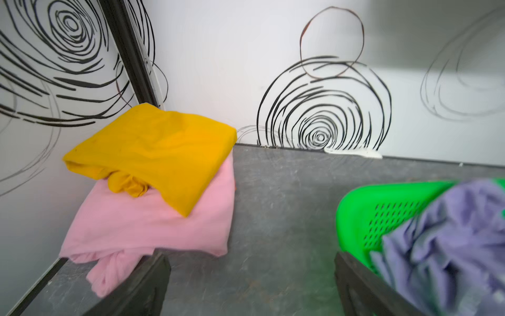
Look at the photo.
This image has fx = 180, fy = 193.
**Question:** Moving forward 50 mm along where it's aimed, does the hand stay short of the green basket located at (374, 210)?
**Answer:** Yep.

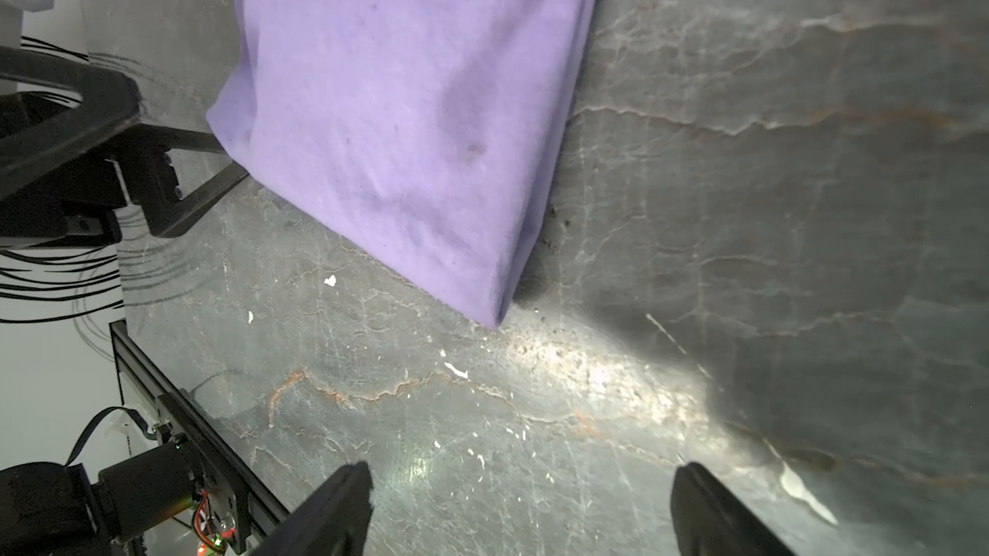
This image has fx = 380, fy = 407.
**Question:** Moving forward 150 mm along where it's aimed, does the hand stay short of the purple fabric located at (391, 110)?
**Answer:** Nope.

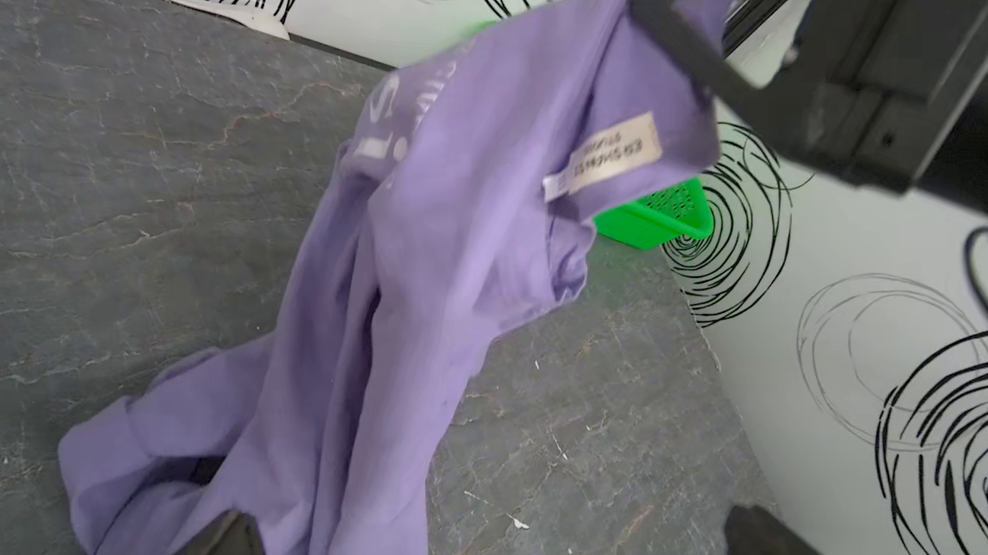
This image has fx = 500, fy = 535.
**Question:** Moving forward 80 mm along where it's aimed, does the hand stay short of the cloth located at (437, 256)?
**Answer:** Yep.

